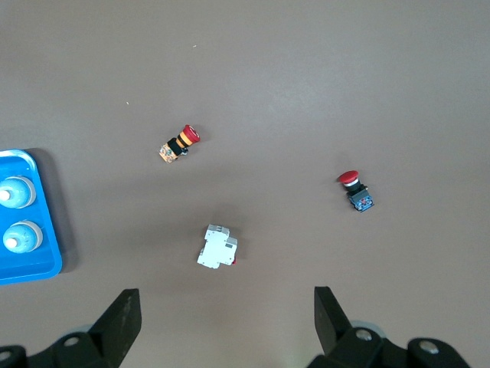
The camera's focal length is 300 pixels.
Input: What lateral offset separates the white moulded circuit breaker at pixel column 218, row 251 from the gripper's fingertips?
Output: 41 millimeters left.
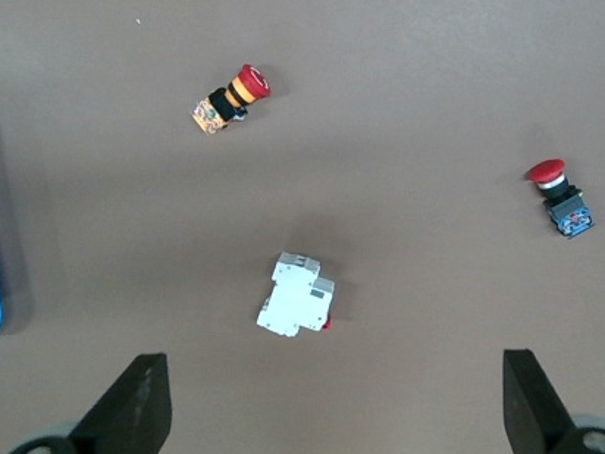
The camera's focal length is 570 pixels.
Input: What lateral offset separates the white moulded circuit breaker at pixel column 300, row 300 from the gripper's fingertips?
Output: 61 millimeters left.
